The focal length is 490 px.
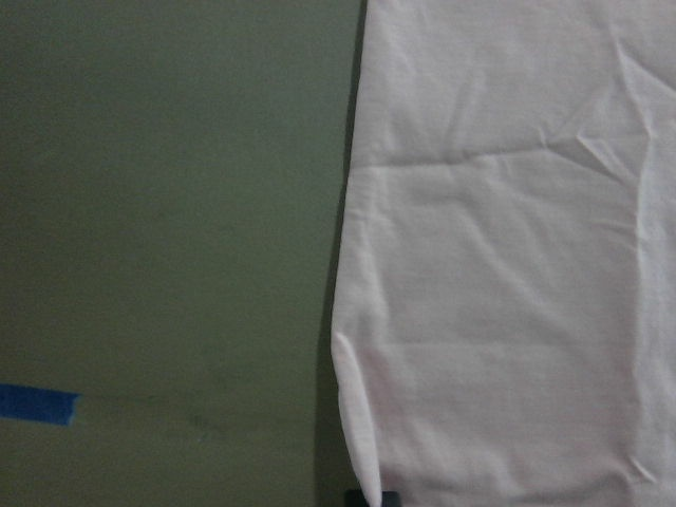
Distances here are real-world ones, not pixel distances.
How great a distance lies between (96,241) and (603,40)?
19.1cm

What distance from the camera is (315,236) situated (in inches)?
6.47

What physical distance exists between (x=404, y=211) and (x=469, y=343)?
0.049 meters

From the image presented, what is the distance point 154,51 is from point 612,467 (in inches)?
8.17

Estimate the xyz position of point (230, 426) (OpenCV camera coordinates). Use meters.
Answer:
(-0.034, 0.054, 0.156)

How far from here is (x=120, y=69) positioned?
165 millimetres

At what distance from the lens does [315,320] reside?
162 millimetres

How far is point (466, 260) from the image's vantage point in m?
0.167

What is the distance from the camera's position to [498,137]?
0.172 metres

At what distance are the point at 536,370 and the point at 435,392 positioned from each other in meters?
0.035

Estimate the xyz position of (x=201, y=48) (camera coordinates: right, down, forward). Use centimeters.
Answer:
(-4.7, -7.1, 16.8)

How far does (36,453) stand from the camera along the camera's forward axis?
0.151 meters

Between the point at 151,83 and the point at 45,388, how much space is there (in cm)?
10.4

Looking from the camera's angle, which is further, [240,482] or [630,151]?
[630,151]

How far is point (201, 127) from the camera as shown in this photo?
165 millimetres

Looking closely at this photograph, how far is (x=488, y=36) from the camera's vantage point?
0.176 meters

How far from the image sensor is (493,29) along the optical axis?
0.579 feet

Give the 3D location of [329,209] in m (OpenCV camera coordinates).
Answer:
(-0.003, -0.016, 0.166)

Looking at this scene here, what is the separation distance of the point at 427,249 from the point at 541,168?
0.165ft
